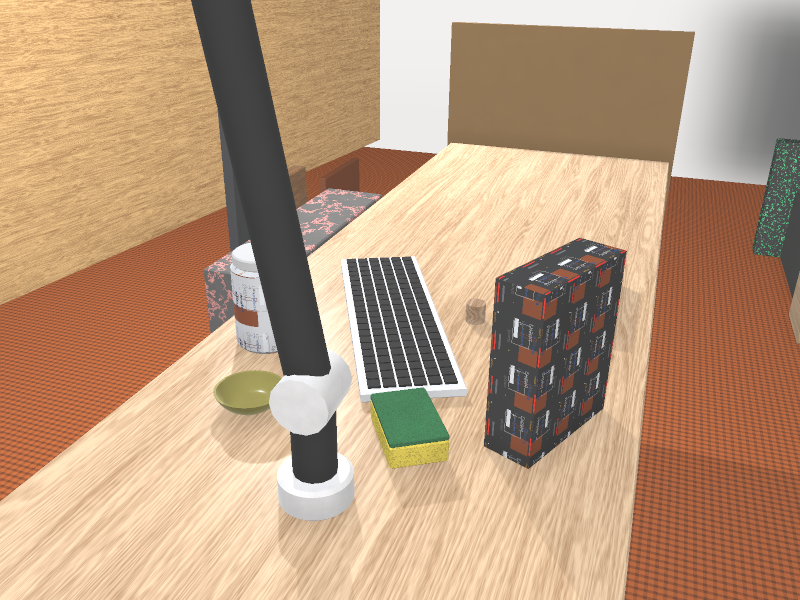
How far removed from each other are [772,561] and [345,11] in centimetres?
441.2

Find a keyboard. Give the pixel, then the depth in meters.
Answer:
(397, 330), 1.041 meters

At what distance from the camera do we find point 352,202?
240.3 cm

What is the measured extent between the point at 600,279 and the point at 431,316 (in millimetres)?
343

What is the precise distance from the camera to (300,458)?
70.4 cm

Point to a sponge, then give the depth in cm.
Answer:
[409,428], 80.0 cm

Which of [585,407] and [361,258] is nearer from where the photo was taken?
[585,407]

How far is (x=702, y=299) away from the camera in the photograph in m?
3.299

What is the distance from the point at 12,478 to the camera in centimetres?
214.3

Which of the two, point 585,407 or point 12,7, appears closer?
point 585,407

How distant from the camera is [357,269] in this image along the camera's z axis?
1237mm

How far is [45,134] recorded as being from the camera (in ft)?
10.525

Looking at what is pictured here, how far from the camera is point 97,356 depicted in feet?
9.136

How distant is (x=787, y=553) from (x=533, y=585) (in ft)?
5.192

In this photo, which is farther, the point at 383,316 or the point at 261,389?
the point at 383,316

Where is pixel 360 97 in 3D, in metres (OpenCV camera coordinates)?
(-0.294, -1.509, 5.582)

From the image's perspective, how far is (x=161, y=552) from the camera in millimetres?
678

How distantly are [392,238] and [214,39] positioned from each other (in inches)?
34.39

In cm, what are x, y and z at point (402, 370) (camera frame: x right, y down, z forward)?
(0.3, 8.9, 94.2)
